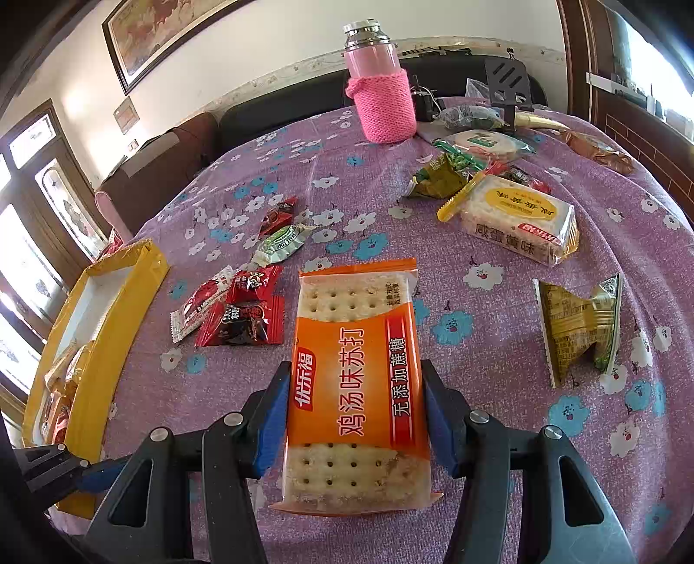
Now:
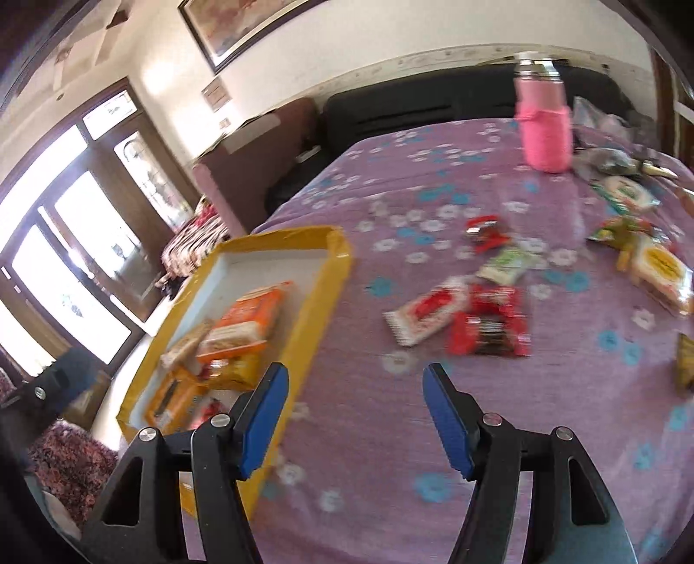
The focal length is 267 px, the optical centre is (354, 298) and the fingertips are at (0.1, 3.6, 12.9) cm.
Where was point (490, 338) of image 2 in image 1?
[229, 326]
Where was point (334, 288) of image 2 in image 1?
[142, 296]
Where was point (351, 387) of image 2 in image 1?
[141, 386]
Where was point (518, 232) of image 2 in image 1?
[313, 208]
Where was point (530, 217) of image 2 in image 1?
[334, 189]
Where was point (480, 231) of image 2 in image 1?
[269, 216]
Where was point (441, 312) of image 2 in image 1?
[203, 305]
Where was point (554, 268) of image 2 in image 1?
[345, 237]
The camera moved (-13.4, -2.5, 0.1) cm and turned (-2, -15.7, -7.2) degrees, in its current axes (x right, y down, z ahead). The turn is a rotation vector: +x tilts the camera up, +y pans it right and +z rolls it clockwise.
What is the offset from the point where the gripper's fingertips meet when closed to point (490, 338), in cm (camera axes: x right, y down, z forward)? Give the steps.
Same point in image 1: (229, 326)
Lens distortion: too large to triangulate
Estimated depth ~ 17.5 cm
Right of the camera ~ 10.0 cm
Down from the camera ~ 2.9 cm
From the fingertips = (right, down, depth) - fingertips = (10.0, 2.9, 17.5) - (0.1, 3.6, 12.9) = (9.9, -0.7, 4.6) cm
Between the fingers? no
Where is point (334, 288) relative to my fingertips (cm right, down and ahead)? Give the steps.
Same point in image 1: (142, 296)
Lens distortion: too large to triangulate
Estimated depth ~ 26.8 cm
Right of the camera = (x - centre x) * depth / focal length = (334 - 354) * 26.8 / 267 = -2.0 cm
Down from the camera = (y - centre y) * depth / focal length = (288 - 298) * 26.8 / 267 = -1.0 cm
From the fingertips = (right, down, depth) - fingertips = (-2.0, -1.0, 26.8) - (0.1, 3.6, 12.9) = (-2.1, -4.6, 13.9) cm
Between the fingers? no
